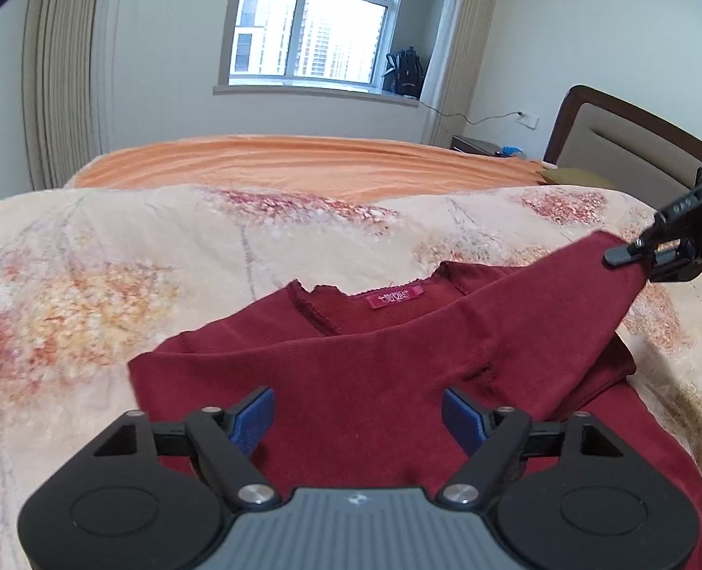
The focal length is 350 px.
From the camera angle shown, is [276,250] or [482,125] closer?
[276,250]

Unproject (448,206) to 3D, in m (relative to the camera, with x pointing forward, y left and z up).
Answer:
(0.560, -0.163, 0.132)

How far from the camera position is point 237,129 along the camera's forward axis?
7.061 feet

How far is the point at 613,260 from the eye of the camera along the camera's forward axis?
23.9cm

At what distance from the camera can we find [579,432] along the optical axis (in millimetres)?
73

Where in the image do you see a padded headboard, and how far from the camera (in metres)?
(637, 142), 1.192 metres

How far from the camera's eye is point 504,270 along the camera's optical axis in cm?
38.0

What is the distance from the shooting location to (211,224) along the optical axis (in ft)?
1.090

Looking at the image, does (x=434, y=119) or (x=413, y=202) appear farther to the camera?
(x=434, y=119)

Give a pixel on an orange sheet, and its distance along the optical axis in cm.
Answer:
(308, 163), 97.7 cm

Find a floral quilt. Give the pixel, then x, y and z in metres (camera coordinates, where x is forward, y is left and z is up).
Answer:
(120,274), at (0.255, 0.200, 0.012)

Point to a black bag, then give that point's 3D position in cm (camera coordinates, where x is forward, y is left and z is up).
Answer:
[404, 72], at (263.0, -45.3, 187.8)

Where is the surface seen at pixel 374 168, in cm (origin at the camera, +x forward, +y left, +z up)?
(102.9, -6.9, 35.7)

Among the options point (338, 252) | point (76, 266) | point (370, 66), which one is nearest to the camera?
point (76, 266)

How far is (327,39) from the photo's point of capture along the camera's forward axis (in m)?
2.553

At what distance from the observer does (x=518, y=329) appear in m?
0.241

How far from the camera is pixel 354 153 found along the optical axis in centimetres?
111.7

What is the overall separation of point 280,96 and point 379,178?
5.478 feet

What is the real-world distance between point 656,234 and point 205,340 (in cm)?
37.3

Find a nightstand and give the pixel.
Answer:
(477, 144)

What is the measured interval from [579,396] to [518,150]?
2223 millimetres

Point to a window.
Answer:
[308, 30]

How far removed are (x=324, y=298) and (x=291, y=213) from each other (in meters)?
0.127
